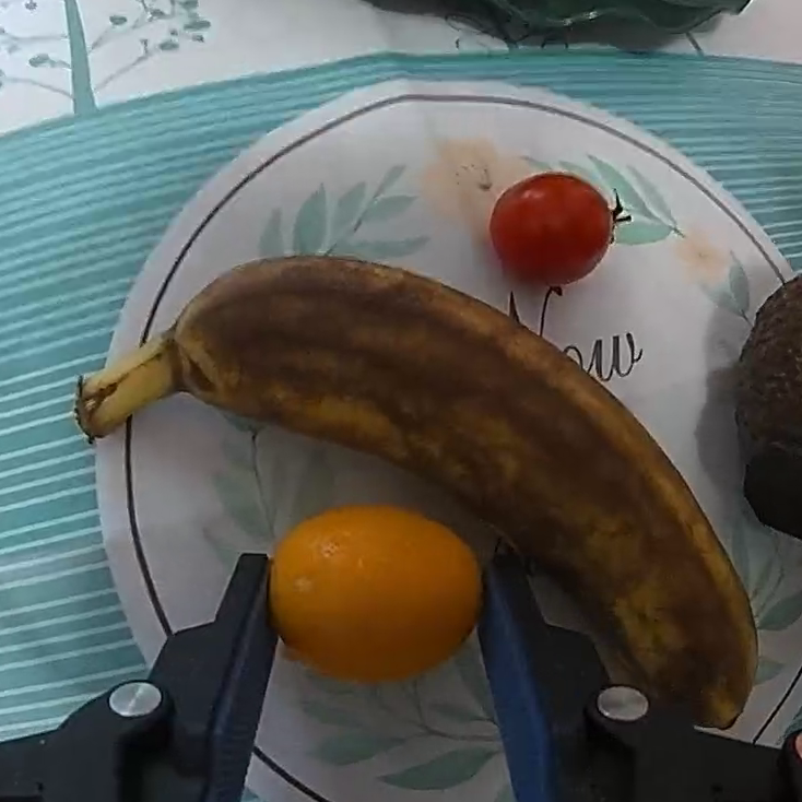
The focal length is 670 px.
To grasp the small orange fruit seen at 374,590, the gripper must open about 1.4 inches.
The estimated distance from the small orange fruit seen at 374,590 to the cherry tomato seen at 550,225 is 3.4 inches.
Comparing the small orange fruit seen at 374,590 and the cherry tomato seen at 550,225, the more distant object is the cherry tomato.
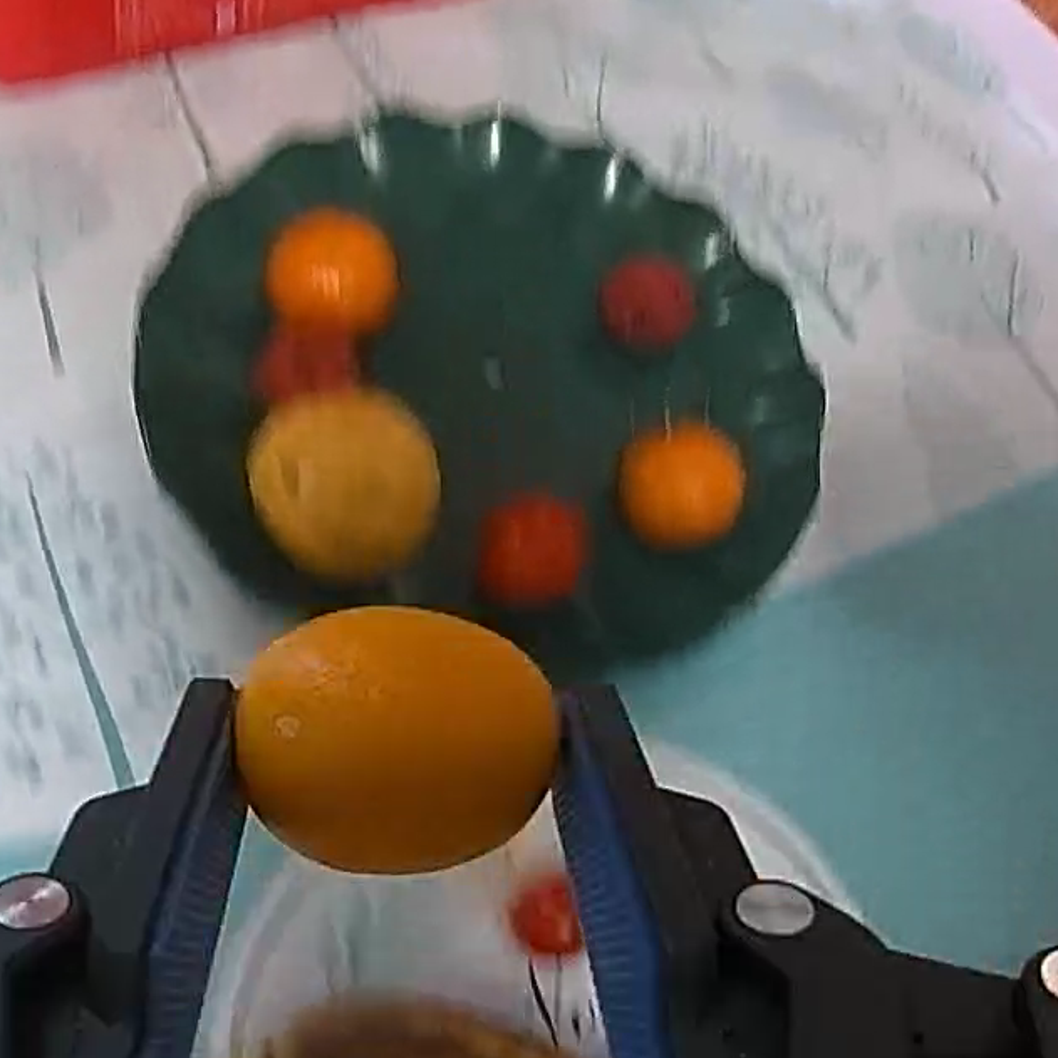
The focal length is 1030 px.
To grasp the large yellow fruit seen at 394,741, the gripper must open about 1.4 inches.
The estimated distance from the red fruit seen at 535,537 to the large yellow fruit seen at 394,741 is 8.0 inches.
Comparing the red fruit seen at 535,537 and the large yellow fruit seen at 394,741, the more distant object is the red fruit.
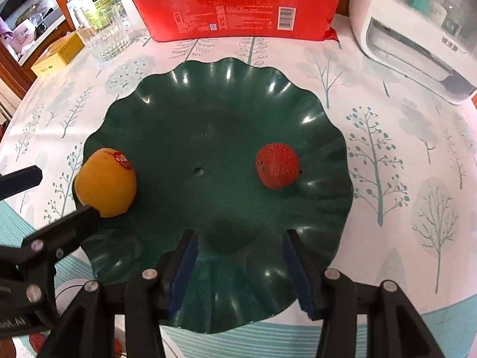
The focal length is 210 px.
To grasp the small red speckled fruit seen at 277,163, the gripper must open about 1.2 inches.
